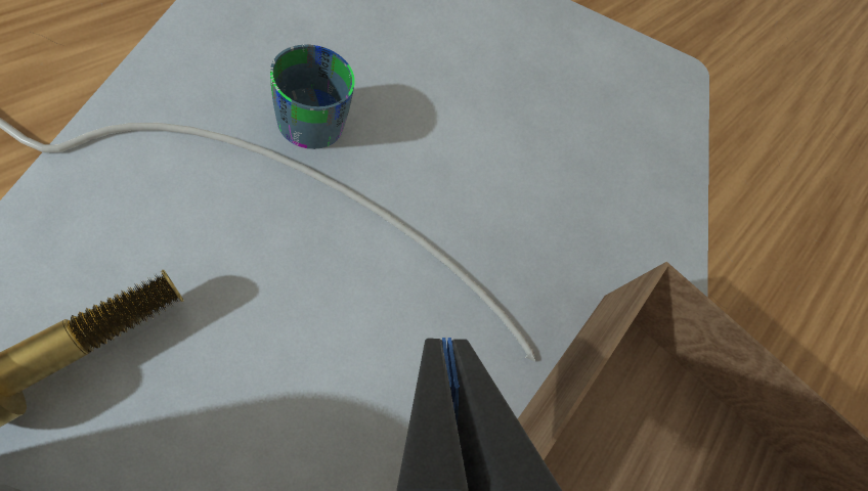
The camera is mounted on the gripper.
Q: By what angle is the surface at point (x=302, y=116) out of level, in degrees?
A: around 89°
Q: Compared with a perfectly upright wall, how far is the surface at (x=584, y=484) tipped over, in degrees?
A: around 90°
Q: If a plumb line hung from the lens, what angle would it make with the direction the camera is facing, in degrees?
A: around 29°
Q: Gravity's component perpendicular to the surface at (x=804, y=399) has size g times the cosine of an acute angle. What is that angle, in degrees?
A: around 90°
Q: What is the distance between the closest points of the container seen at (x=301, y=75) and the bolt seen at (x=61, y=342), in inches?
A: around 3.6 inches
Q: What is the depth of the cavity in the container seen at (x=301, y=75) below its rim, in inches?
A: around 1.1 inches
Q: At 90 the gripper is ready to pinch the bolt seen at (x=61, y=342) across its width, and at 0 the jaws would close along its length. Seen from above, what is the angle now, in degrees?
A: around 40°
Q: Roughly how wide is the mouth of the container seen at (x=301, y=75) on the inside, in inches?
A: around 1.5 inches
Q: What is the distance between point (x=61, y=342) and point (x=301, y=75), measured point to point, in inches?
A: around 6.4 inches
